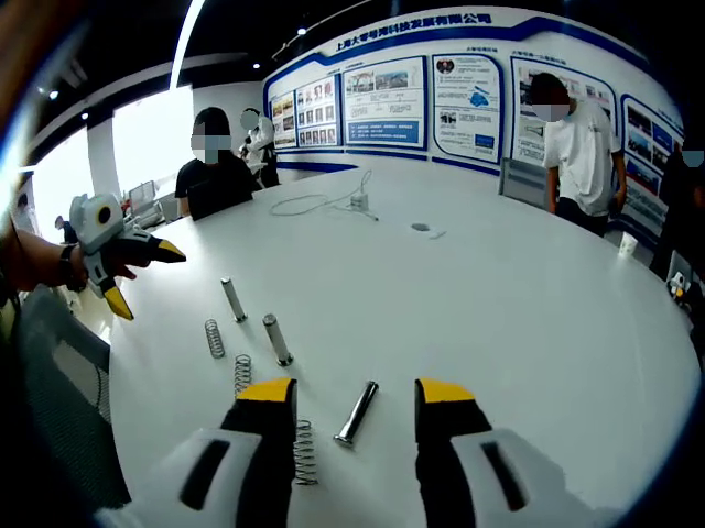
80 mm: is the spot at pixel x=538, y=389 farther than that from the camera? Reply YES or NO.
YES.
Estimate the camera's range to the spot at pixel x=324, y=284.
304 mm.
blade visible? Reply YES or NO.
NO.
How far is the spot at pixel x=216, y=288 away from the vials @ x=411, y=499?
Not in view.
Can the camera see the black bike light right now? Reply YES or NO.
NO.
